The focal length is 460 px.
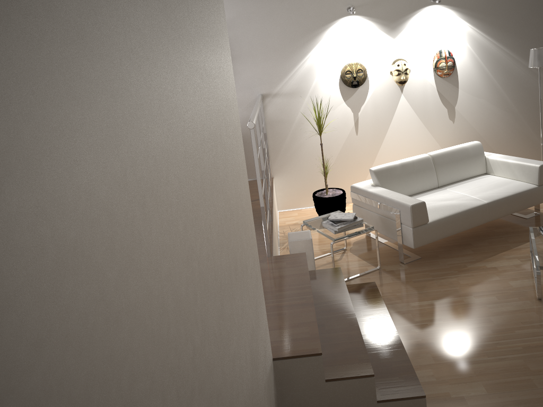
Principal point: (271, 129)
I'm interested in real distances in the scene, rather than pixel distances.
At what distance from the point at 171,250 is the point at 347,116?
5.08 m

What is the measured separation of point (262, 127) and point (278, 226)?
1.22 meters

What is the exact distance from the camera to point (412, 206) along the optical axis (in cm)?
388

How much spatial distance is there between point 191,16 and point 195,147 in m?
0.36

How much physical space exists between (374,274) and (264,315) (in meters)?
2.05

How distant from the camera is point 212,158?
1.22m

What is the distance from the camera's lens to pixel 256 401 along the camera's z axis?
4.93 ft

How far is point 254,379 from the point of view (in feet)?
5.03

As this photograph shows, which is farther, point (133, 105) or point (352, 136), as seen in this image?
point (352, 136)

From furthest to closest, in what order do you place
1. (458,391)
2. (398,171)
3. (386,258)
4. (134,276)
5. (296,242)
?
1. (398,171)
2. (386,258)
3. (296,242)
4. (458,391)
5. (134,276)

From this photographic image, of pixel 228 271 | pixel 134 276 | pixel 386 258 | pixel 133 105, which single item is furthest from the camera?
pixel 386 258

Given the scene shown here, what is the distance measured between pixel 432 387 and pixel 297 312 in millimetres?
854

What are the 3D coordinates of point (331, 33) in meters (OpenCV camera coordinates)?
(0.71, -1.14, 5.51)

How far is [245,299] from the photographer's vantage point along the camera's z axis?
1556mm

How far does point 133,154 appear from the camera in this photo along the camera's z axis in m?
0.59

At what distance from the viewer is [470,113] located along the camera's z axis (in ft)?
18.5

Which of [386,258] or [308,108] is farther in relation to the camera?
[308,108]

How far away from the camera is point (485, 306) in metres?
3.32

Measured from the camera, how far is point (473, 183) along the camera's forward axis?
4757 mm

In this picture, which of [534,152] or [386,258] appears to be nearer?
[386,258]

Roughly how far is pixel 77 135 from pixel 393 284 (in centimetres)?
375

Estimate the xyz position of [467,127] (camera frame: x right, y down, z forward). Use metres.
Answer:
(2.40, -0.02, 5.68)

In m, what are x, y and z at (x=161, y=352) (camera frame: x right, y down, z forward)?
(-0.14, 0.29, 0.61)
